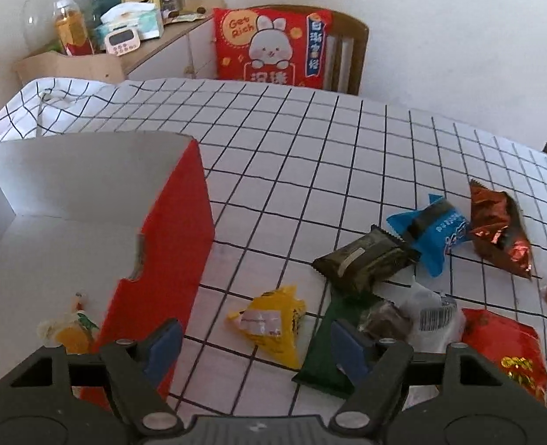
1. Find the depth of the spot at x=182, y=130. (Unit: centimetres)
Approximately 42.0 centimetres
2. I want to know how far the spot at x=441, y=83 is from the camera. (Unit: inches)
Approximately 37.3 inches
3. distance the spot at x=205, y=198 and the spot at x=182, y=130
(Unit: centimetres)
Approximately 20.7 centimetres
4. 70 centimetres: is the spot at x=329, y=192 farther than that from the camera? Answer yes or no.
No
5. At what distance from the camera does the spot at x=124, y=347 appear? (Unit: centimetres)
Approximately 8.8 centimetres
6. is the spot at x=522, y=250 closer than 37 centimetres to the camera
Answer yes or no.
Yes
